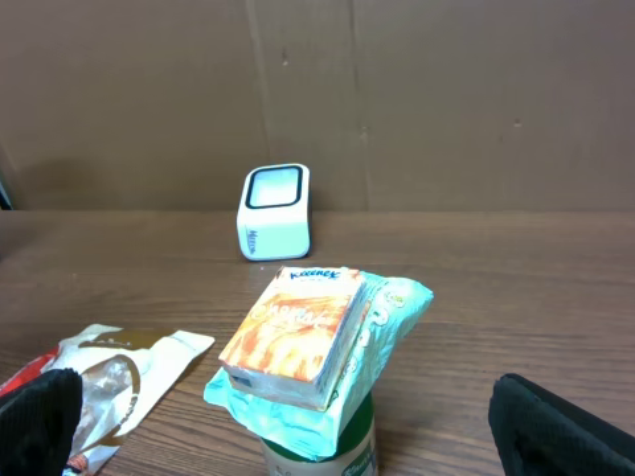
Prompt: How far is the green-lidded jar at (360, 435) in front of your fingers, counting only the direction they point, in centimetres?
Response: The green-lidded jar at (360, 435): 8.6 centimetres.

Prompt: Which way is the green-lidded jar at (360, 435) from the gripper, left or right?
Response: Right!

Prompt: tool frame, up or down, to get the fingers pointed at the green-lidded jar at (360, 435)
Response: Move the gripper down.

